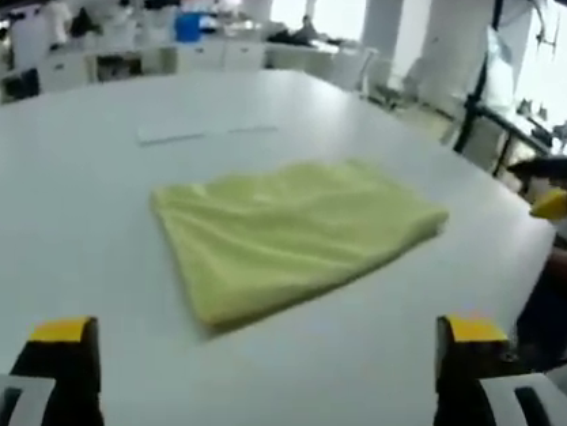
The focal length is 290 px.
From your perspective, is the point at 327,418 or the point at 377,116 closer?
the point at 327,418

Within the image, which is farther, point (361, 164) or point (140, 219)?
point (361, 164)

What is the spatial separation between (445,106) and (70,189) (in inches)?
197.33

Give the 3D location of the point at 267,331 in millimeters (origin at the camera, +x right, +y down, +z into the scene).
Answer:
(-13, 102, 236)

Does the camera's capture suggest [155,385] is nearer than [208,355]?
Yes

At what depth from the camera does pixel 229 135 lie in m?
0.546

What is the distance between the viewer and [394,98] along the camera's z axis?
3.211 m

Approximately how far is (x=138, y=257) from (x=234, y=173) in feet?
0.674

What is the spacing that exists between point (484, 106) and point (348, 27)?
4.868 metres

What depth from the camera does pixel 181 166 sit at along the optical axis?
0.429 m

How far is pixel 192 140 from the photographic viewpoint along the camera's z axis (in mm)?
508

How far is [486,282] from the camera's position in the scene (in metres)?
0.309

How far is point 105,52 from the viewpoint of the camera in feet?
5.261

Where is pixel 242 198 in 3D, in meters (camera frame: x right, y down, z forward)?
(-0.053, -0.019, 0.375)

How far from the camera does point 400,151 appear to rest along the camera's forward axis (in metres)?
0.603

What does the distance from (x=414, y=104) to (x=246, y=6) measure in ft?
13.971

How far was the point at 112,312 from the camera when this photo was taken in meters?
0.219

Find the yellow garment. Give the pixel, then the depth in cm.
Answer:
(288, 233), 33.6 cm
